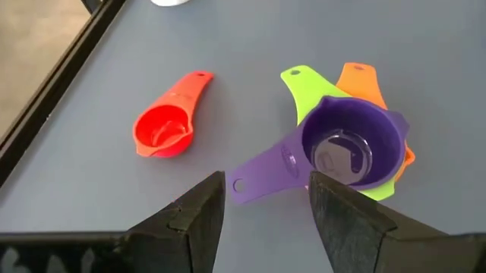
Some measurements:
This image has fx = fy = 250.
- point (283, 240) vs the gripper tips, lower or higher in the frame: lower
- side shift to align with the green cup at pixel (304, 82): right by 4.7 centimetres
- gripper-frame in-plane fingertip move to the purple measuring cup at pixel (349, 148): right by 8.7 centimetres / down by 3.1 centimetres
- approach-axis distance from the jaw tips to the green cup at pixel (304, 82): 14.7 centimetres
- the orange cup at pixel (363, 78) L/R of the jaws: right
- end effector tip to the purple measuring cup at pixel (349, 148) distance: 14.9 centimetres
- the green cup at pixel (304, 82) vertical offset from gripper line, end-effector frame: up by 2.6 centimetres
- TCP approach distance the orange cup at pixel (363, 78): 14.6 centimetres
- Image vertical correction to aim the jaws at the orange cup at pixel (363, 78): up
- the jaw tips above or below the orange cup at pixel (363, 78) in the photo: below
